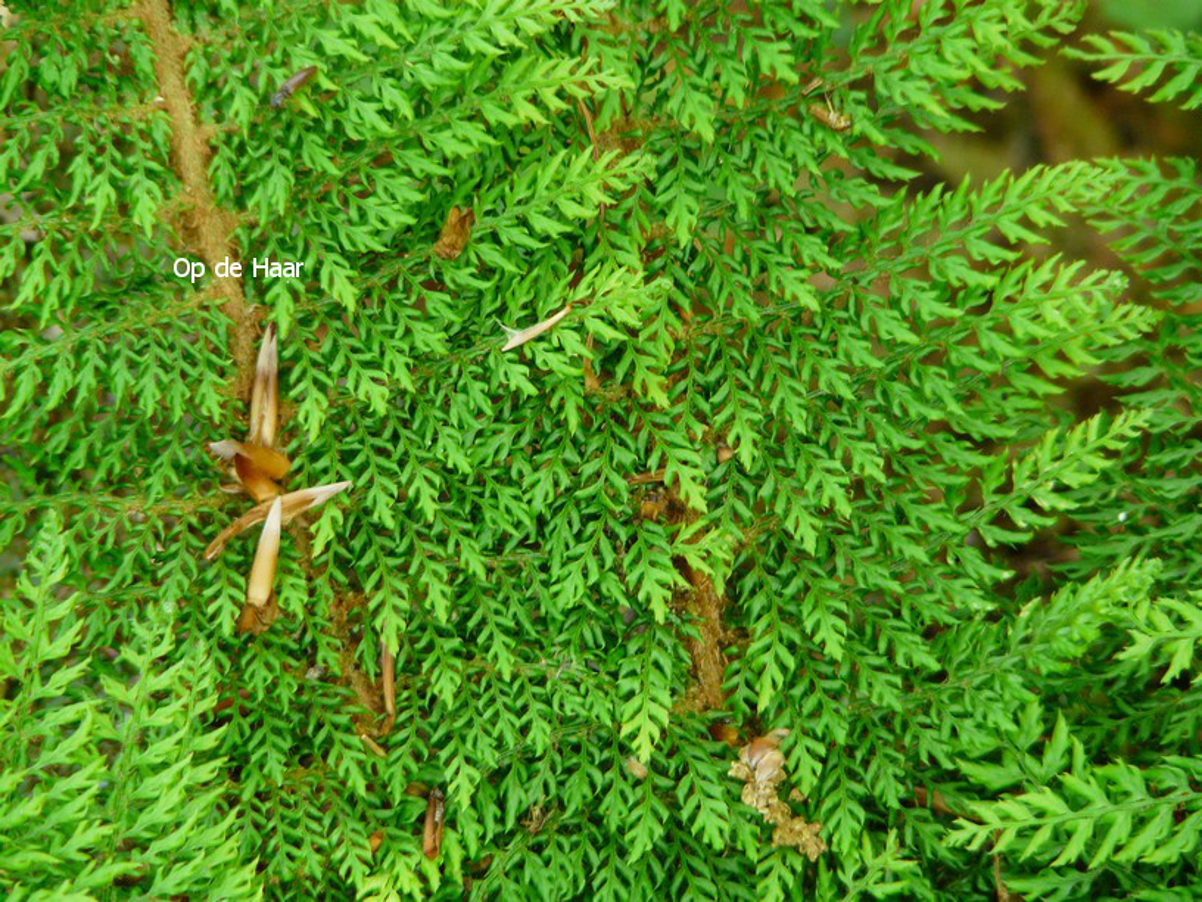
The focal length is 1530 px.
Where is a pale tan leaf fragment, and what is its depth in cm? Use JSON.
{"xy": [262, 509], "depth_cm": 21.6}
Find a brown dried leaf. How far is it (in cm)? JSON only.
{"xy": [254, 456], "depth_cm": 21.5}
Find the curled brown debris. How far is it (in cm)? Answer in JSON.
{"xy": [768, 795], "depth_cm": 22.5}
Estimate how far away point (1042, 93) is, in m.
0.283
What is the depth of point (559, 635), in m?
0.224
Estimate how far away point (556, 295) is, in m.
0.211
